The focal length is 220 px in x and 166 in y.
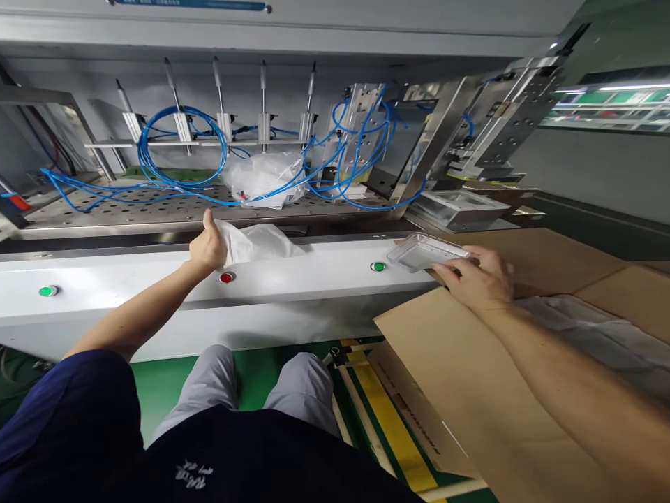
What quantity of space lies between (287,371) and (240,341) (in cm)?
39.2

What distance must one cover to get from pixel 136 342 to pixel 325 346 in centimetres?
124.3

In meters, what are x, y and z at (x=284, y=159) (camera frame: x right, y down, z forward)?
(-0.140, -0.345, 0.599)

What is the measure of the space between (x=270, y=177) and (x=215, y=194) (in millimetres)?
205

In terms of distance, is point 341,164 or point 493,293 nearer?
point 493,293

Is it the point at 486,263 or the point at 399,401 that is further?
the point at 399,401

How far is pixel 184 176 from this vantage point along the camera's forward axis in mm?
742

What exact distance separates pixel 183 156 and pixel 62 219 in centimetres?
70.4

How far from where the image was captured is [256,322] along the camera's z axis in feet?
2.858

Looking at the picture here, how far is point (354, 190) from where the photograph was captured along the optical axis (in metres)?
0.755

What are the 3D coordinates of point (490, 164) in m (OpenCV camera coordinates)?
(0.363, -0.287, 0.682)

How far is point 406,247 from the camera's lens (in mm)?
571

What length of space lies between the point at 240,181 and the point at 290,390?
2.742ft

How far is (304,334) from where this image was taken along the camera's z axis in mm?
1070

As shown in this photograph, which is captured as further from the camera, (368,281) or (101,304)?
(368,281)

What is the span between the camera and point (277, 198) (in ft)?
2.099

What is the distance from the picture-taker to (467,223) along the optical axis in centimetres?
75.9

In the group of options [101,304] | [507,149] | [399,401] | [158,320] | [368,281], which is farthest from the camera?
[399,401]

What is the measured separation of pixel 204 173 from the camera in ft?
2.642

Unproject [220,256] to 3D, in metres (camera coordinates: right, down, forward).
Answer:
(-0.222, 0.012, 0.392)

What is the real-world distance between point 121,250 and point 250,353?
38.06 inches

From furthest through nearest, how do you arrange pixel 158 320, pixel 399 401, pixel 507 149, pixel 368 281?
pixel 399 401 > pixel 507 149 > pixel 368 281 > pixel 158 320

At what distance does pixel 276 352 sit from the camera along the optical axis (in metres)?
1.211
